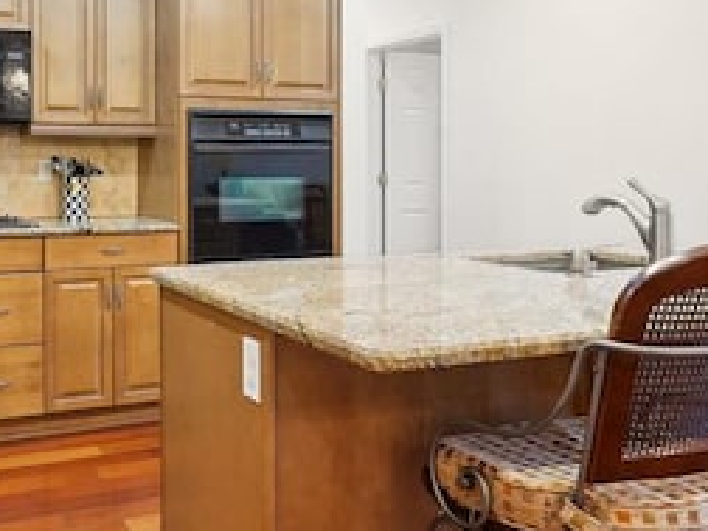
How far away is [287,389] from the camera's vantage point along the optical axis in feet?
5.02

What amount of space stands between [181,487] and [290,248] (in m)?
2.10

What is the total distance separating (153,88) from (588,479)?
3044 millimetres

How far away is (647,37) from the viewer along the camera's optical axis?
4.25 m

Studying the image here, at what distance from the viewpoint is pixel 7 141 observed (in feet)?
12.3

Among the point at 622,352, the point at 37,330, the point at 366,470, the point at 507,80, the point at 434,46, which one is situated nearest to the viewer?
the point at 622,352

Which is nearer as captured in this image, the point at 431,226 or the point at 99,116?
the point at 99,116

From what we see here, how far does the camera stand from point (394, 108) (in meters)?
6.40

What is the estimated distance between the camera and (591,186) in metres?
4.62

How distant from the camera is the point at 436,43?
5.93 metres

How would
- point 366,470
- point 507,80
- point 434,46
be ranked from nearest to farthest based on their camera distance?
point 366,470
point 507,80
point 434,46

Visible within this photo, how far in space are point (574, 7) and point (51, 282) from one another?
3.14 metres

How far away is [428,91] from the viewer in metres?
6.50

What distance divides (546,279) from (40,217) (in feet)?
8.97

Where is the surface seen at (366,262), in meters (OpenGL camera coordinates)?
(0.02, 0.02, -2.21)

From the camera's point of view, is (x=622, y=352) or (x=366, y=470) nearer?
(x=622, y=352)

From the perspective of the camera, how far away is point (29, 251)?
10.8 ft

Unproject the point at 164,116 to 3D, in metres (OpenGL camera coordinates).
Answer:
(-0.91, 0.71, -3.75)

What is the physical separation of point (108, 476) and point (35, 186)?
1529 mm

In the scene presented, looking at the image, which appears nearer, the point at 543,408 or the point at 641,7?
the point at 543,408

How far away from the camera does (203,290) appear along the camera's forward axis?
1.67 meters

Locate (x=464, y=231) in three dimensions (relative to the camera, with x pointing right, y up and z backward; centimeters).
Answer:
(67, 24, -549)

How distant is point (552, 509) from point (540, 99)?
150 inches
